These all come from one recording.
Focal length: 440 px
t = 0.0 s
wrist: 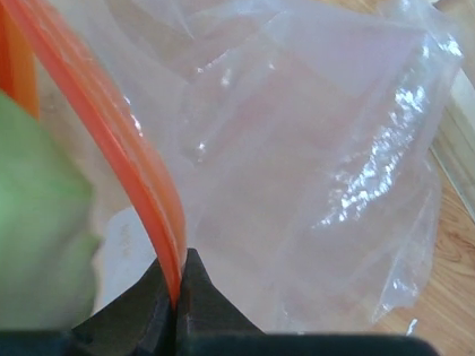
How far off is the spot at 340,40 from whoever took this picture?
32.1 cm
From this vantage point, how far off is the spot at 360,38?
31.9 cm
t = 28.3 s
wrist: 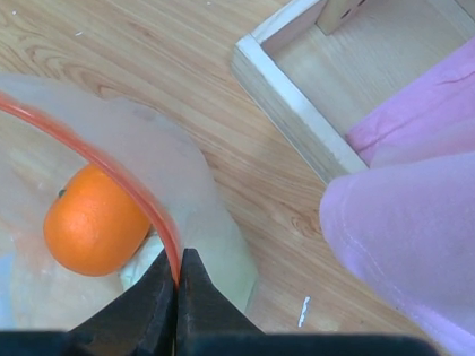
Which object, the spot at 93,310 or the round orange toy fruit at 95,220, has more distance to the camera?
the spot at 93,310
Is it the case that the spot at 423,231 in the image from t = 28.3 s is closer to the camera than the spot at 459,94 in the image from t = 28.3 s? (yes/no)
yes
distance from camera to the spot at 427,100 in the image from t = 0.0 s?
29.8 cm
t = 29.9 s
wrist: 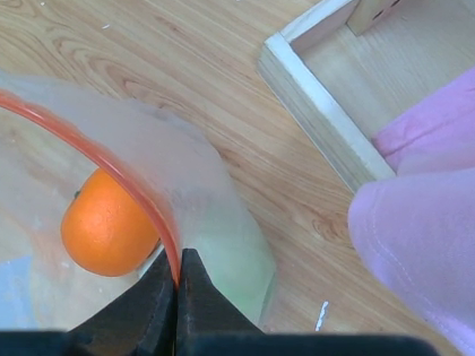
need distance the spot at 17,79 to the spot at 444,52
38.8 cm
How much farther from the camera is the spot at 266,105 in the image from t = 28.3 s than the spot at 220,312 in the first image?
30.3 cm
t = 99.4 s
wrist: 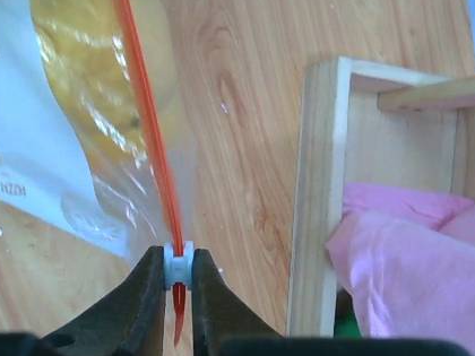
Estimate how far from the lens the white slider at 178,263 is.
13.2 cm
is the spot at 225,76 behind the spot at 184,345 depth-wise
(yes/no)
yes
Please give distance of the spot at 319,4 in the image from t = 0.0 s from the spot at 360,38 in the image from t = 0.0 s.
3.9 cm
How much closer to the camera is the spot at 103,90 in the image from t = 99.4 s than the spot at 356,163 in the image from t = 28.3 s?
20.9 cm
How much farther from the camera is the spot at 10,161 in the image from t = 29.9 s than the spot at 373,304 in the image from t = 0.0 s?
6.0 cm
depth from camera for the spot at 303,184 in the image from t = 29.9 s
39.0 cm
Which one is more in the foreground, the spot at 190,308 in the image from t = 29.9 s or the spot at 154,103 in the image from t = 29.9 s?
the spot at 190,308 in the image from t = 29.9 s
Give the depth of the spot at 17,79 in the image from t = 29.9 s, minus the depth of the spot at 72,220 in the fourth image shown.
22.4 cm
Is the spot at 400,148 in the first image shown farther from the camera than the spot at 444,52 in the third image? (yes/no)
no
